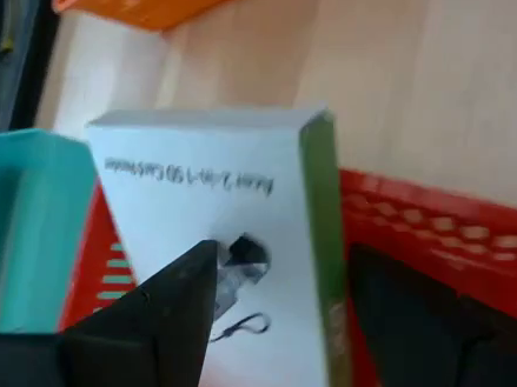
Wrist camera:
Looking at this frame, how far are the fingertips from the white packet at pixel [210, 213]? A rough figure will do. 2 centimetres
